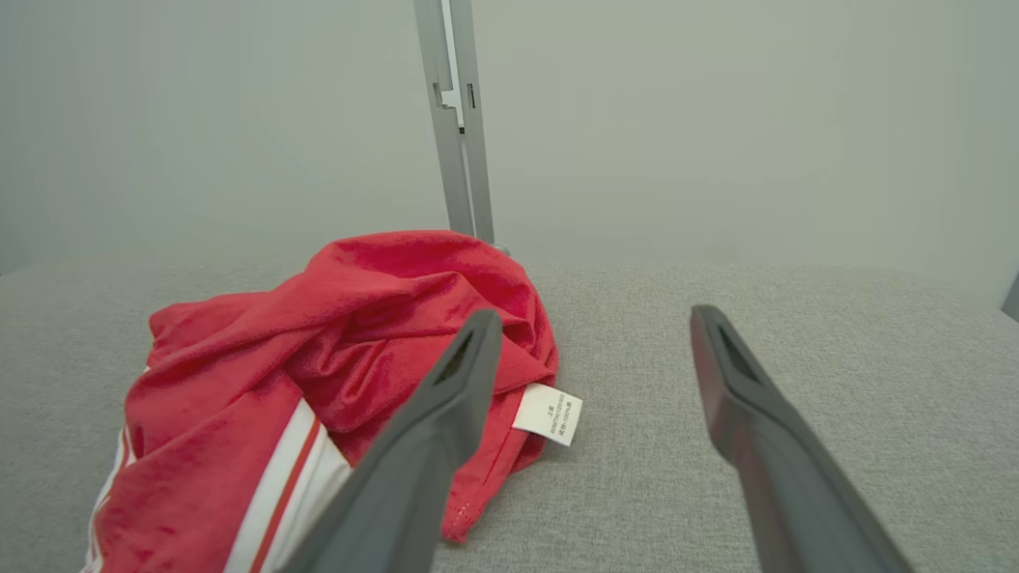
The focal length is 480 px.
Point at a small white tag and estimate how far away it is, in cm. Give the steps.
Pixel: (551, 409)
Opposite edges: (521, 403), (576, 423)
Span in the image = √((576 − 521)² + (423 − 403)²) = 59 px
True span ≈ 3.0 cm
Distance from the camera = focal length × true span / span in the image = 480 × 3.0 / 59 = 24.4 cm
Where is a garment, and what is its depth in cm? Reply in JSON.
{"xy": [284, 370], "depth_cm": 22.0}
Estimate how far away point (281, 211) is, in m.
0.832
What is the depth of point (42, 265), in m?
0.510
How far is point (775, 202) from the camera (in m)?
0.777
